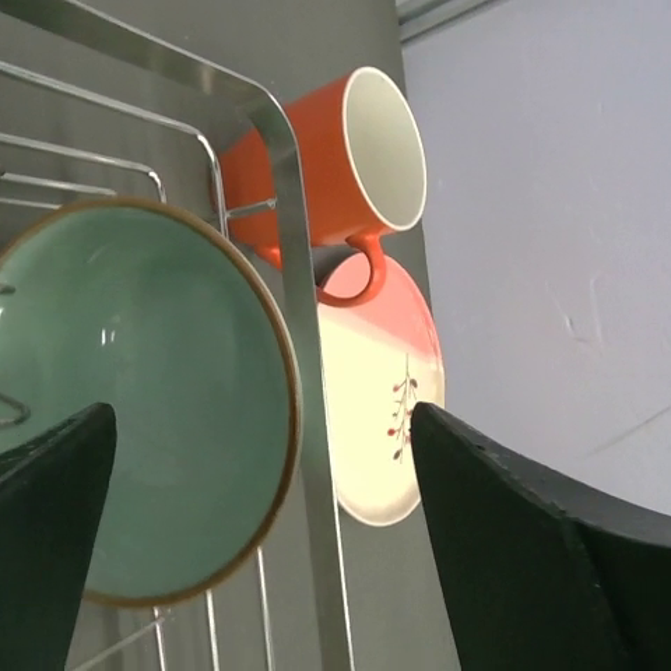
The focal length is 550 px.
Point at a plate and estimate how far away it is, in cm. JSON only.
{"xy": [51, 343], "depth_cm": 18.4}
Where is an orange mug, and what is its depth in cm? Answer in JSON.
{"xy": [350, 164], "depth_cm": 24.9}
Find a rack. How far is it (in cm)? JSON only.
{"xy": [70, 20], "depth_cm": 14.1}
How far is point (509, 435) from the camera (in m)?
0.532
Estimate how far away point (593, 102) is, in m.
0.473
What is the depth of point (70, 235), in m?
0.165
